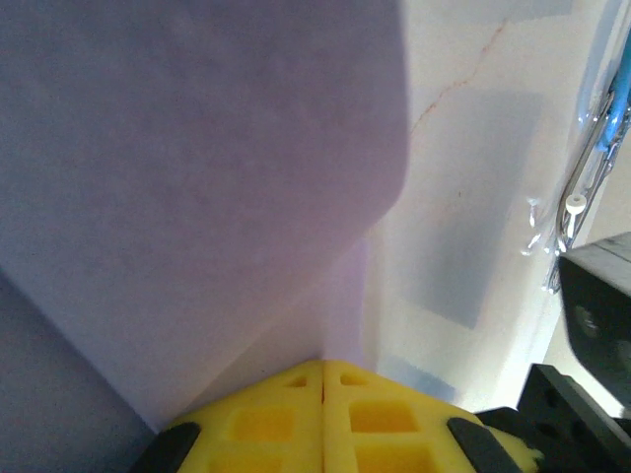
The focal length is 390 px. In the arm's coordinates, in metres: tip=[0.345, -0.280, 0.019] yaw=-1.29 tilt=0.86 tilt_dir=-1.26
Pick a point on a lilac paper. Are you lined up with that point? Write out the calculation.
Lilac paper: at (198, 177)
Spot straight below the gripper: (311, 373)
Offset right in the image: about -0.023 m
Offset up in the image: about 0.056 m
Image right, in the arm's axes = (cos(yaw), sin(yaw)) = (cos(-1.29), sin(-1.29)) = (0.277, -0.961)
Image up, in the arm's axes = (-sin(yaw), cos(yaw)) = (0.961, 0.277)
Move = offset right * image right + offset up * image up = -0.023 * (0.277, -0.961) + 0.056 * (0.961, 0.277) = (0.047, 0.038) m
New position = tip + move = (0.345, -0.280) + (0.047, 0.038) = (0.392, -0.242) m
Length of the move = sqrt(0.047^2 + 0.038^2) = 0.060 m
Lined up (within 0.02 m)? 0.060 >= 0.02, so no
